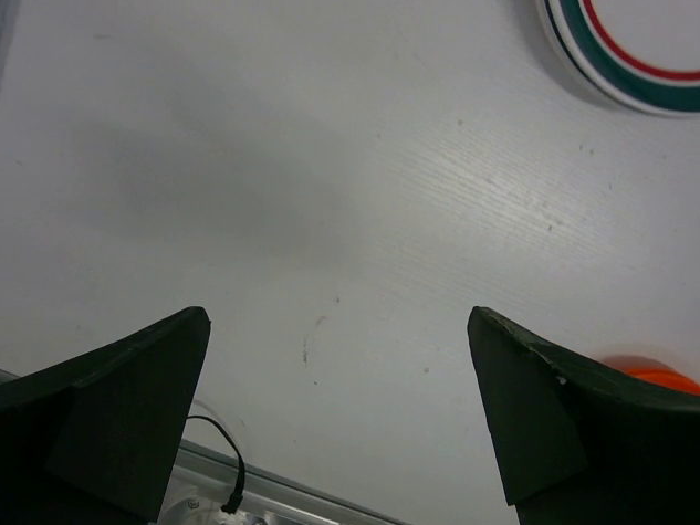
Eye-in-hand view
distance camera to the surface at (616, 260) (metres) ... 0.315
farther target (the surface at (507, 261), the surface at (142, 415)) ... surface at (507, 261)
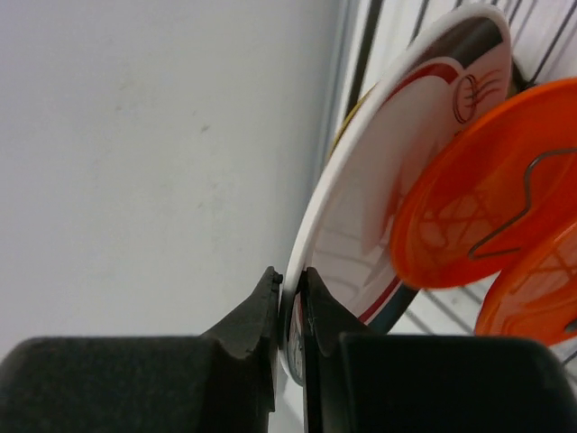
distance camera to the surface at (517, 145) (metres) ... 0.176
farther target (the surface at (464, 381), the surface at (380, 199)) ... surface at (380, 199)
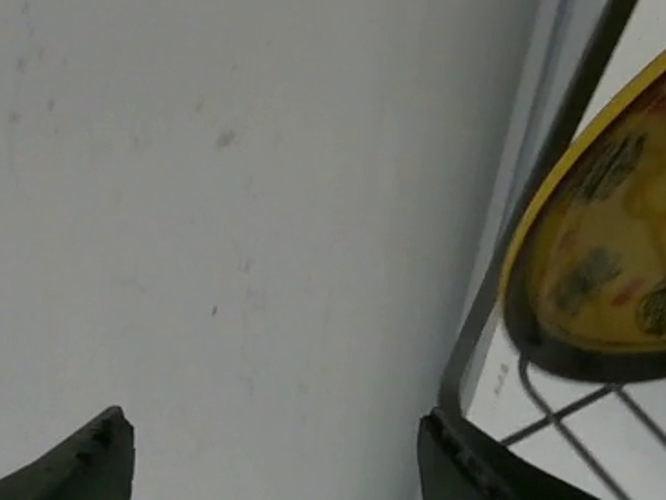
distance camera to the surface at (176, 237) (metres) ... 0.321
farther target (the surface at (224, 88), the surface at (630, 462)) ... surface at (630, 462)
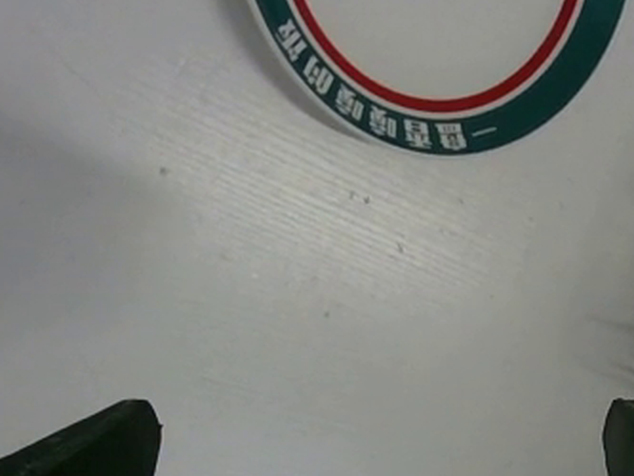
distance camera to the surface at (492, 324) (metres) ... 0.395
